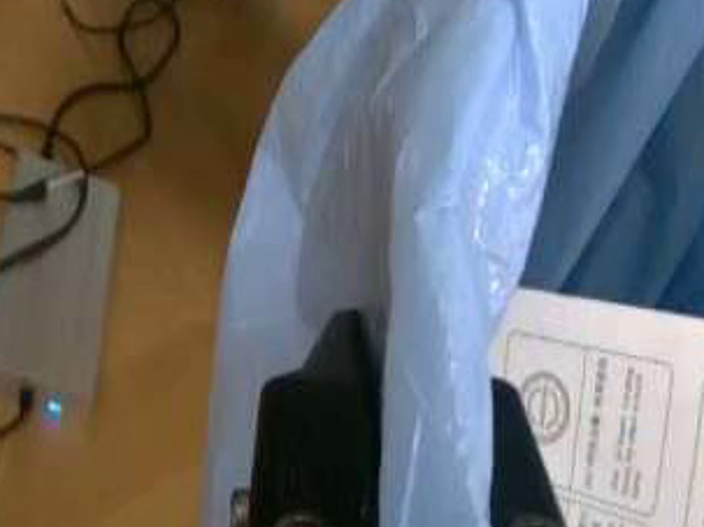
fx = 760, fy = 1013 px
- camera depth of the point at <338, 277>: 13.8 centimeters.
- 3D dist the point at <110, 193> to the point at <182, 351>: 18.9 centimeters.
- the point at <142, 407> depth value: 92.8 centimeters.
